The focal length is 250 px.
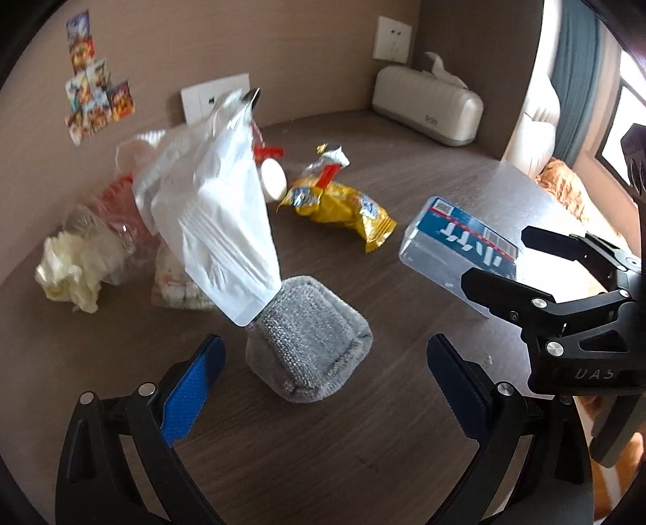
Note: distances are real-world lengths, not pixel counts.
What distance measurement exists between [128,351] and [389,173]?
267mm

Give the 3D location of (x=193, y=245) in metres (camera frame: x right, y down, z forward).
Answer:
(-0.048, -0.009, 0.084)

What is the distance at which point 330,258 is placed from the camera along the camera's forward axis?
0.162m

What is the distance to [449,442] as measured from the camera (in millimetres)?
93

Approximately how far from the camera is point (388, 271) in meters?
0.158

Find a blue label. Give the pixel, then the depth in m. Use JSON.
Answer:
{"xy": [456, 246], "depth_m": 0.133}

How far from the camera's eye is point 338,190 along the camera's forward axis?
17.1cm

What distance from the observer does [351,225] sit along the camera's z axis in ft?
0.501

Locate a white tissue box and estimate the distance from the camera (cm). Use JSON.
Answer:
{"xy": [428, 107], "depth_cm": 28.0}

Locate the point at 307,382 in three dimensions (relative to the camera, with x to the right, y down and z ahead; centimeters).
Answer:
(-0.6, 4.1, 8.4)

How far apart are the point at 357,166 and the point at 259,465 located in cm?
25.7

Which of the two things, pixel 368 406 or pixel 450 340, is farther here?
pixel 450 340

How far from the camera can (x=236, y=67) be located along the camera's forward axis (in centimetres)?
20.9

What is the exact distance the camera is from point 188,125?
0.286 feet

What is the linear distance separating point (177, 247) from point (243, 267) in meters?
0.028

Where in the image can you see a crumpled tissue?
(71, 267)

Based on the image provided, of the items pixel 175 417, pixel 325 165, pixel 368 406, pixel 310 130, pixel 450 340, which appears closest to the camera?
pixel 175 417

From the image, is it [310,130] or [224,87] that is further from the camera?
[310,130]

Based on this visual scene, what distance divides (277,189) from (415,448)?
174mm

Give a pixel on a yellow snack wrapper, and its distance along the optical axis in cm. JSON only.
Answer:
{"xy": [343, 206], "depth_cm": 15.5}

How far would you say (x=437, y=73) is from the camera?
9.76 inches

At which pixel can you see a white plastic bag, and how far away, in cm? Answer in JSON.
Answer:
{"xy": [214, 210], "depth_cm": 8.7}

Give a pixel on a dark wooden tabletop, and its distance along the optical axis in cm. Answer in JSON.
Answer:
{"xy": [404, 424], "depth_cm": 10.1}
